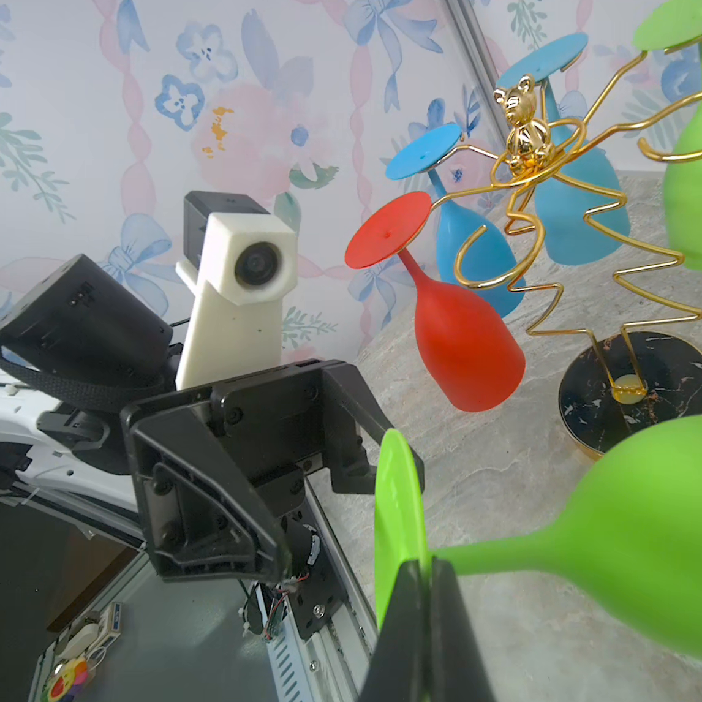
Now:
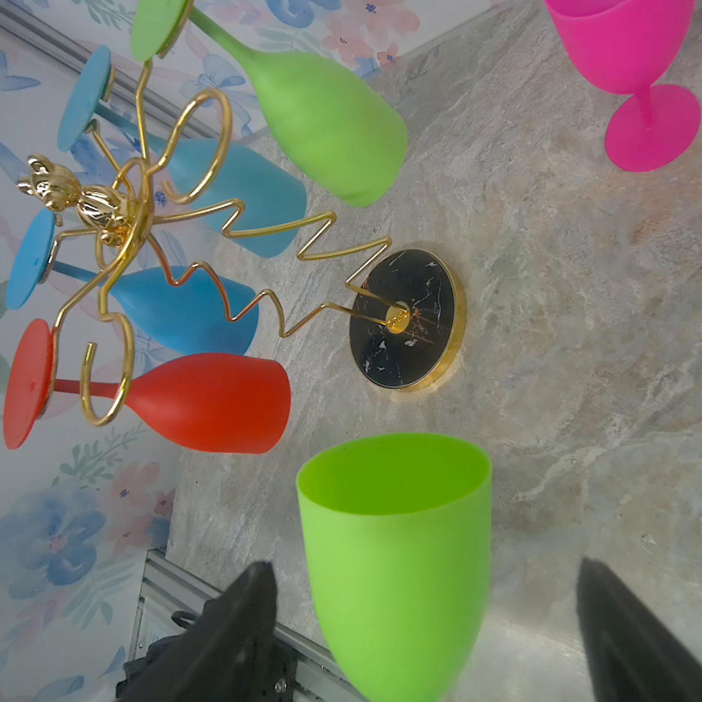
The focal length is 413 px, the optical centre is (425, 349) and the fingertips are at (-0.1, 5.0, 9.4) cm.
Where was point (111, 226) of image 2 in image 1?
[525, 156]
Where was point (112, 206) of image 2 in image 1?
[542, 142]
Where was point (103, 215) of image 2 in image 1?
[529, 144]
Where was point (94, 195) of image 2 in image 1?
[537, 127]
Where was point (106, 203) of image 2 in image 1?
[539, 137]
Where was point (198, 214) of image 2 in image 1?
[584, 187]
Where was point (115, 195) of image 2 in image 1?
[547, 136]
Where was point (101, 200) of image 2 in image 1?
[539, 134]
